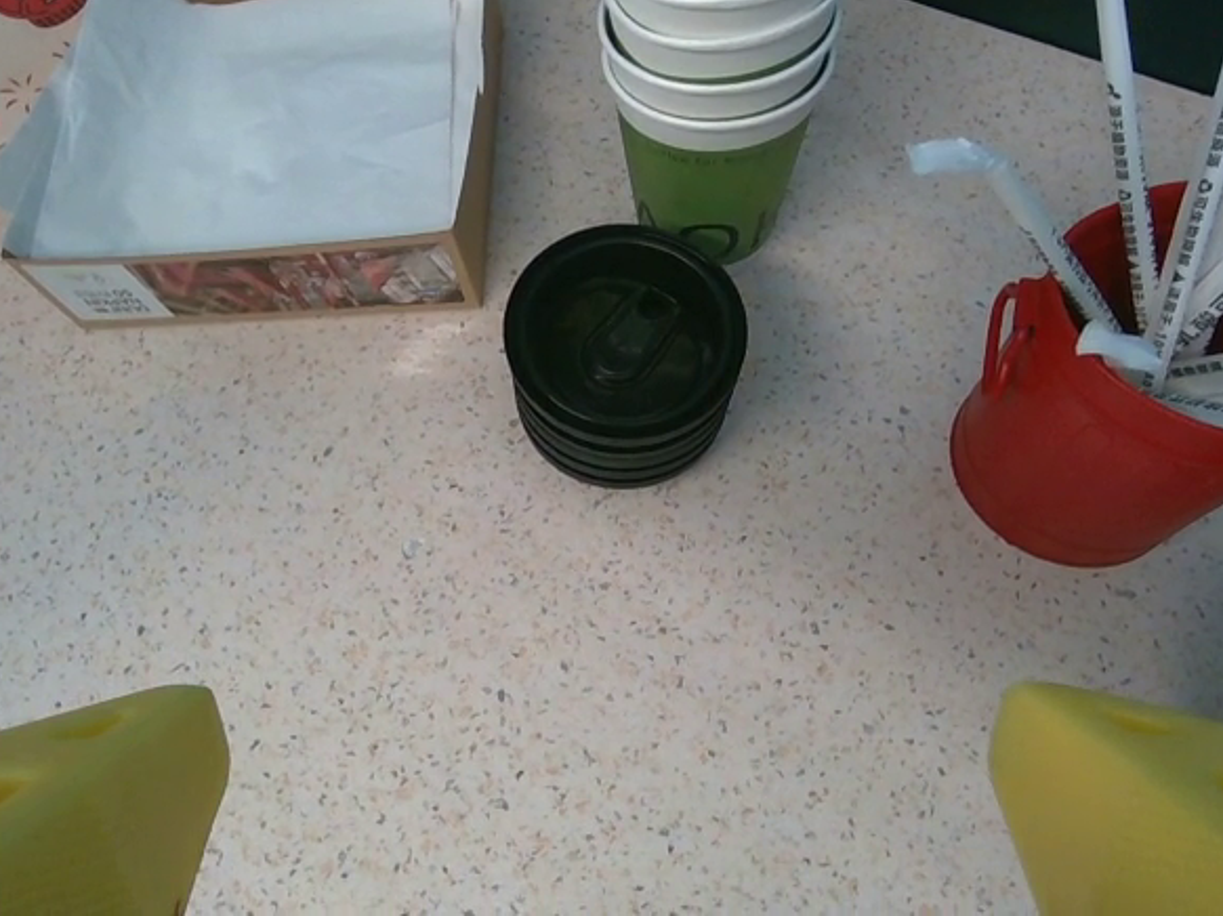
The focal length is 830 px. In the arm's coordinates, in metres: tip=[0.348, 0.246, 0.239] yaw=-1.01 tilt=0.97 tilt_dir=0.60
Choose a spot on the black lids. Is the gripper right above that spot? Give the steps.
Black lids: pixel (625, 347)
Going straight down, the gripper lands at: (645, 829)
Offset right in the image ≈ -0.001 m
Offset up in the image ≈ 0.166 m
Image right, in the arm's axes = (cos(yaw), sin(yaw)) = (cos(-1.01), sin(-1.01)) = (0.532, -0.847)
Image up, in the arm's axes = (-sin(yaw), cos(yaw)) = (0.847, 0.532)
Move = offset right × image right + offset up × image up = -0.001 × (0.532, -0.847) + 0.166 × (0.847, 0.532) = (0.140, 0.089) m
Goal = tip + move = (0.348, 0.246) + (0.140, 0.089) = (0.488, 0.335) m
Distance to move = √(0.140² + 0.089²) = 0.166 m
Lined up (within 0.02 m)? 0.166 ≥ 0.02, so no
